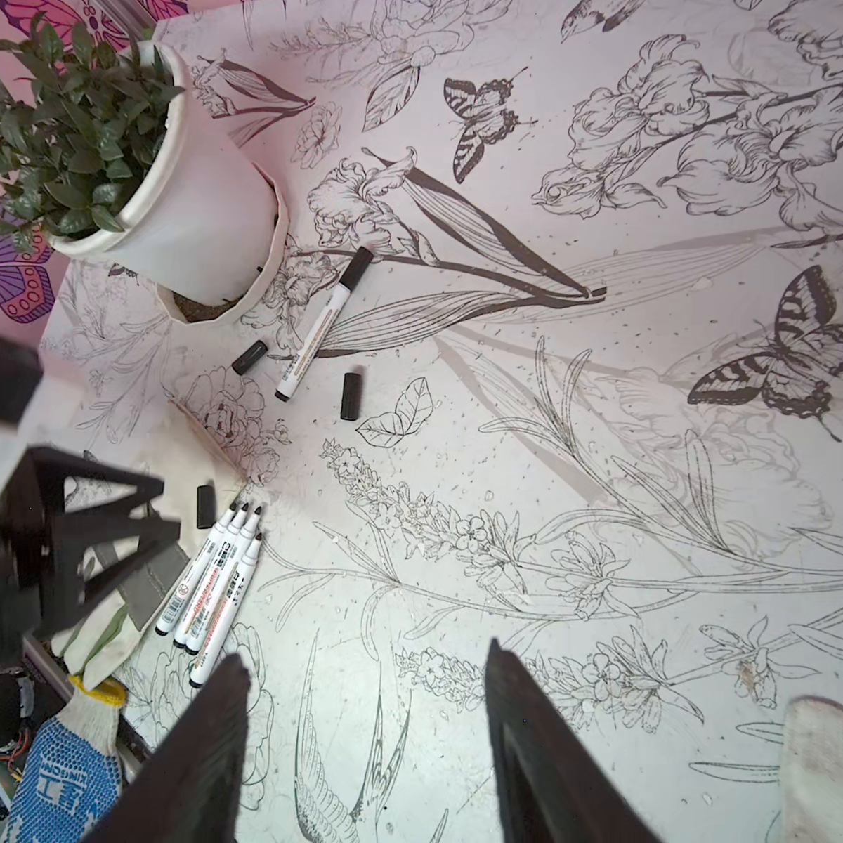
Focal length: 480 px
Query: Moving a pointer leftward across the image, is the black cap at 360,261 reached after the potted plant at 121,171?
Result: no
Query: Moving sideways, through which edge could the green plant at 74,150 leave the frame after the shorter trip: right or left?
Result: left
Query: Suppose a hand passes sideways just in front of the lens, blocking the green plant at 74,150 later than the black cap at 360,261. From which side, right or left, did it enter?
Result: right
Query: Hit the plant pot at 196,218 sideways toward the nearest side edge of the frame. Which way is that, left or right?
Result: left
Query: If this photo were printed on thin paper and viewed from the front, which side would the plant pot at 196,218 be on, right or left?
Result: left
